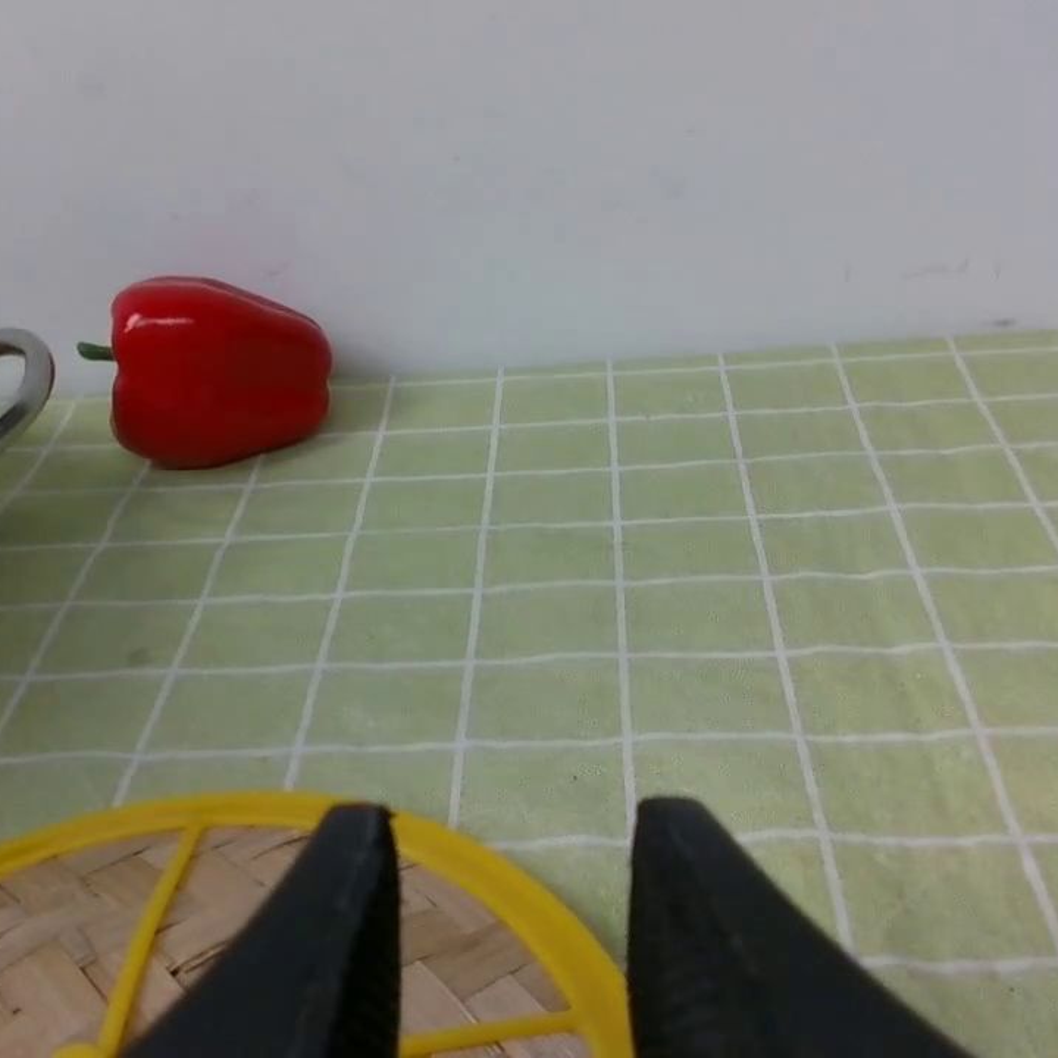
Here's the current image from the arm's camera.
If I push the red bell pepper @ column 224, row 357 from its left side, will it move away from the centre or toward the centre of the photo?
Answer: toward the centre
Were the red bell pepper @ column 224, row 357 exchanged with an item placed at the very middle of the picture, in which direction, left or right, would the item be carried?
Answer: left
